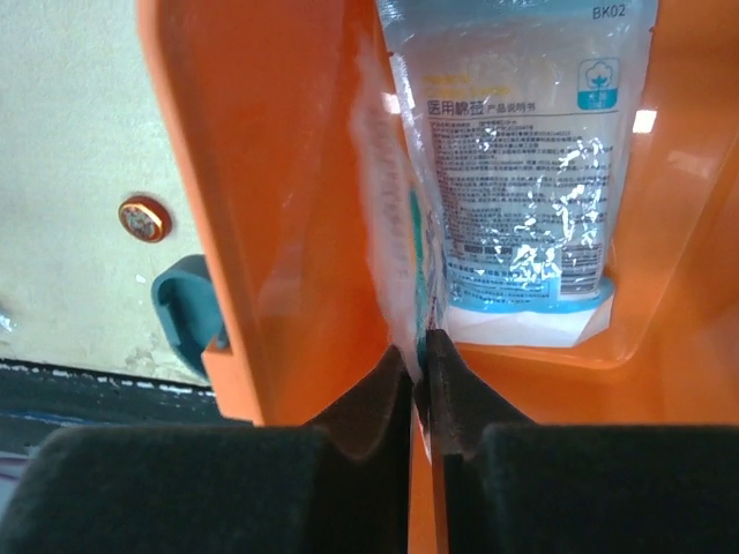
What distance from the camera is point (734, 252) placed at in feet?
0.581

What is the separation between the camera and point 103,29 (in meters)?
0.222

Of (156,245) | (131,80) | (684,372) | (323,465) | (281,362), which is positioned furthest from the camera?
(156,245)

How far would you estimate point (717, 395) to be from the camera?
172 mm

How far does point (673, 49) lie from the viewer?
165 millimetres

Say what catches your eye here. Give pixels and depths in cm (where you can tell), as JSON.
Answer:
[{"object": "thin clear plastic packet", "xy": [389, 231]}, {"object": "blue-and-white cotton packet", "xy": [521, 162], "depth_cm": 19.2}]

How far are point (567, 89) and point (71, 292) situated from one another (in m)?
0.320

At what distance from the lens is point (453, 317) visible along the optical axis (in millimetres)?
252

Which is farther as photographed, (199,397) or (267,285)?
(199,397)

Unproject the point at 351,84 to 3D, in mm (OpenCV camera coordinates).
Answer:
(-5, -61, 161)

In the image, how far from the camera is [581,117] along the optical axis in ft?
0.574

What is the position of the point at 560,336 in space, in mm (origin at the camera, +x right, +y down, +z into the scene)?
(95, 30, 240)

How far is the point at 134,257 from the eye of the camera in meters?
0.307

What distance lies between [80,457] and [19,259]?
1.174 feet

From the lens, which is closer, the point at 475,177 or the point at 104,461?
the point at 104,461

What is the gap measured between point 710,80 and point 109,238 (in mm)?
305

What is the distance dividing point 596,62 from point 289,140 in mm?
110

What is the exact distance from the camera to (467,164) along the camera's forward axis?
0.201 m
